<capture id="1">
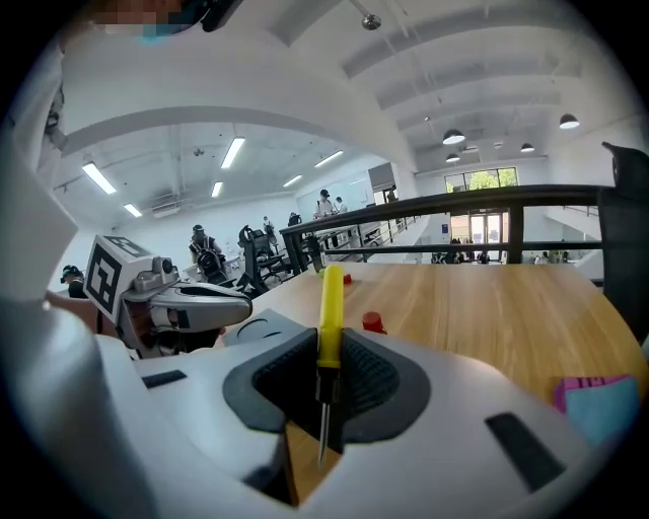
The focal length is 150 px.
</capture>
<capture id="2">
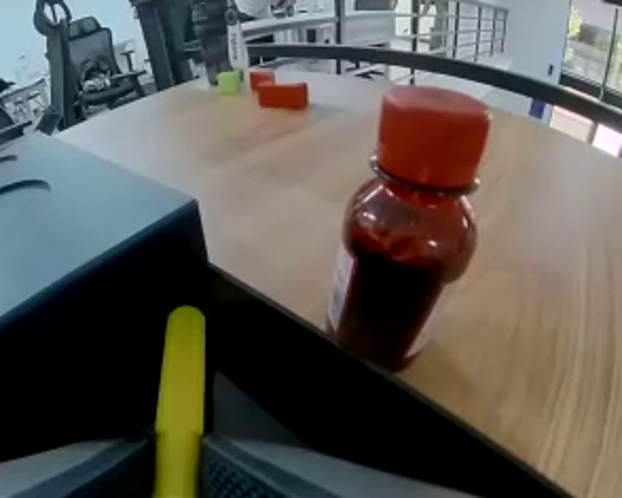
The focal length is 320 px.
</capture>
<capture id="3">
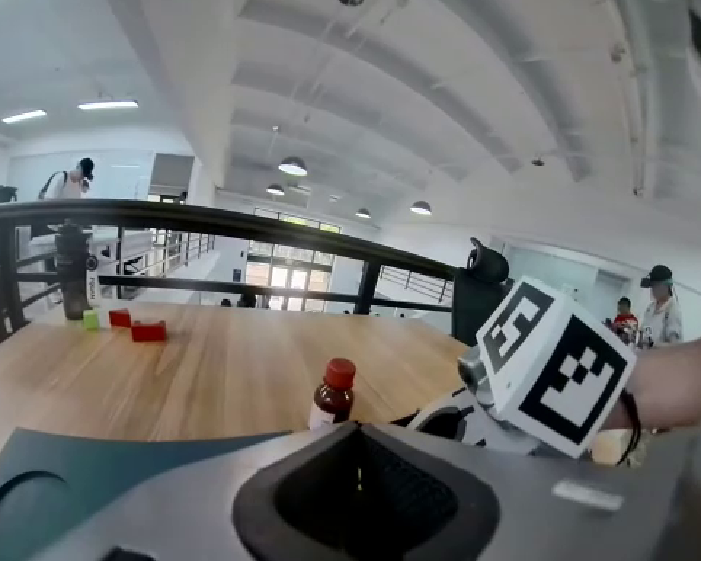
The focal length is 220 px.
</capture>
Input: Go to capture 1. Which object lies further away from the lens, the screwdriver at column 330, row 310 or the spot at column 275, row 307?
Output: The spot at column 275, row 307.
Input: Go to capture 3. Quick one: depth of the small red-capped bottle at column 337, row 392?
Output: ~0.20 metres.
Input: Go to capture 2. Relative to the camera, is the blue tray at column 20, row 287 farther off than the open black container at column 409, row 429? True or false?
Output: False.
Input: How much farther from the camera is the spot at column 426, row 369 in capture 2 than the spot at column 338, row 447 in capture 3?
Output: 0.07 metres.
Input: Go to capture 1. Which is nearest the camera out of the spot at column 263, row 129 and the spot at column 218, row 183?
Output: The spot at column 263, row 129.
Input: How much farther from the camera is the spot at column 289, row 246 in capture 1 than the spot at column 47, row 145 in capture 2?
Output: 1.25 metres.
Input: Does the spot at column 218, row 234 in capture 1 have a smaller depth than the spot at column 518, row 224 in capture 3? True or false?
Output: False.
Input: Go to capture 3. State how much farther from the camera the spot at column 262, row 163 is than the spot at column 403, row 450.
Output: ~5.69 metres.
